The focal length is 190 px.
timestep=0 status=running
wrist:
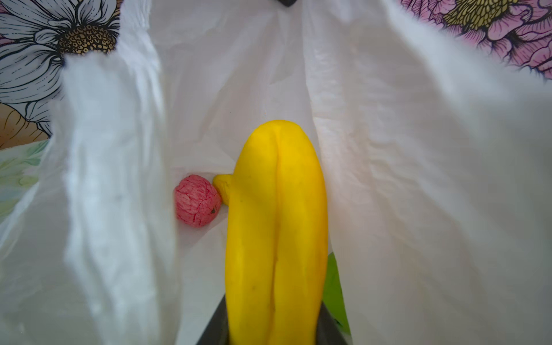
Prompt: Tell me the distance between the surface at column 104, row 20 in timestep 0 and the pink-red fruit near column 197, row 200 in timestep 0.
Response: approx 44.2 centimetres

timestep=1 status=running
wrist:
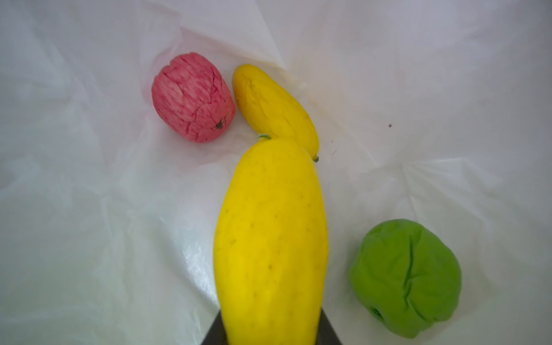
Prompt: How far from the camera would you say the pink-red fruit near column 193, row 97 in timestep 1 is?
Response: Roughly 15.5 centimetres.

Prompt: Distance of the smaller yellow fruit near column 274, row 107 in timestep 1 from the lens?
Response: Estimated at 18.3 centimetres.

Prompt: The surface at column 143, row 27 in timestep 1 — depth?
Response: The surface at column 143, row 27 in timestep 1 sits about 24.6 centimetres away.

